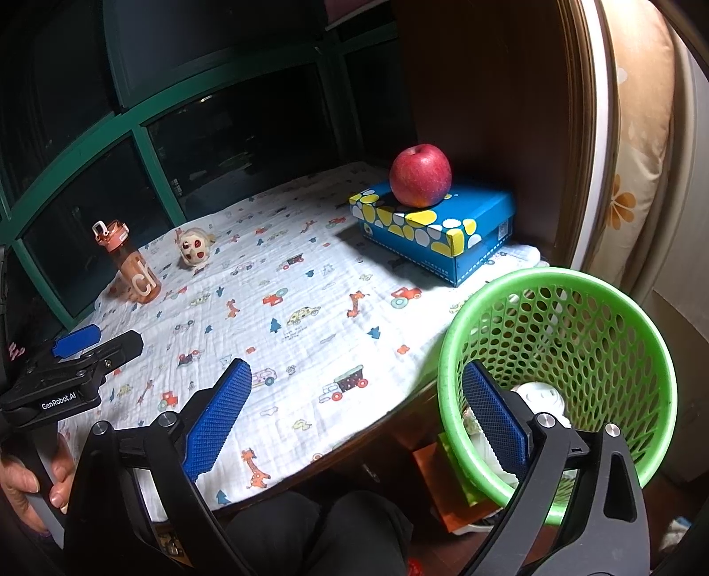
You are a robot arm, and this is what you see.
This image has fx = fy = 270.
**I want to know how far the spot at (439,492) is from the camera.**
The spot at (439,492) has a depth from the camera of 36.7 centimetres.

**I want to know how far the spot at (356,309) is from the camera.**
The spot at (356,309) has a depth from the camera of 37.3 centimetres.

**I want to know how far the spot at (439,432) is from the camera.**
The spot at (439,432) has a depth from the camera of 46.1 centimetres.

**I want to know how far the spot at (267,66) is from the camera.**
The spot at (267,66) has a depth from the camera of 59.3 centimetres.

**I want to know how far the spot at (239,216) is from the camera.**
The spot at (239,216) has a depth from the camera of 76.4 centimetres.

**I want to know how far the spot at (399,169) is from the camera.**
The spot at (399,169) has a depth from the camera of 33.3 centimetres.

